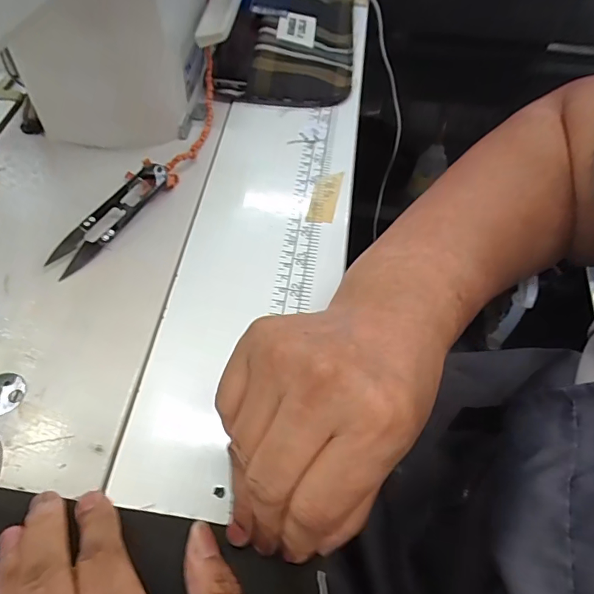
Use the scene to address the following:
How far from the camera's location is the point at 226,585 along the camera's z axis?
181 millimetres

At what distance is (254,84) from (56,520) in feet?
1.164

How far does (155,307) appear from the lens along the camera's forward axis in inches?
11.06

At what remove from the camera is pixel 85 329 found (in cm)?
26.4

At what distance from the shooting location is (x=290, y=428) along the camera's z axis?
0.555 ft

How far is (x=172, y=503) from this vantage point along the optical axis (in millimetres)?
214

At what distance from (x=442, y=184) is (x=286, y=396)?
0.183 metres

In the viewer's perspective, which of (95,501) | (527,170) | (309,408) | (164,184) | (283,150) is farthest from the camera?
(283,150)

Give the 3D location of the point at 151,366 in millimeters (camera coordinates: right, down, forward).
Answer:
(-82, 39, 253)

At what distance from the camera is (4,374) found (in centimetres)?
24.6

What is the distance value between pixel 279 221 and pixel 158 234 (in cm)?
8.3

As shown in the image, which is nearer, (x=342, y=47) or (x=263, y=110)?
(x=263, y=110)

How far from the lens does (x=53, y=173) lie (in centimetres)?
34.4

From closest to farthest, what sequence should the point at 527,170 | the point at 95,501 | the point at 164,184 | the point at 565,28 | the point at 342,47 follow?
1. the point at 95,501
2. the point at 527,170
3. the point at 164,184
4. the point at 342,47
5. the point at 565,28

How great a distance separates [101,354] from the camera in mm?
257

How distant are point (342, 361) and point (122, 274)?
0.179 meters

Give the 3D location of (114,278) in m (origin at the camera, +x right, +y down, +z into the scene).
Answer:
(-0.117, -0.012, 0.286)

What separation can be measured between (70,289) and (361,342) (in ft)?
0.622

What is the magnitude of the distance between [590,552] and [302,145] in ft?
1.012

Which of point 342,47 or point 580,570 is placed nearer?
point 580,570

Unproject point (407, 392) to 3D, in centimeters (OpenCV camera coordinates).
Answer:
(4.0, 3.5, 17.2)

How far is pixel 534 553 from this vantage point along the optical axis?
200 mm

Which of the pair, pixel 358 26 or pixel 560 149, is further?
pixel 358 26
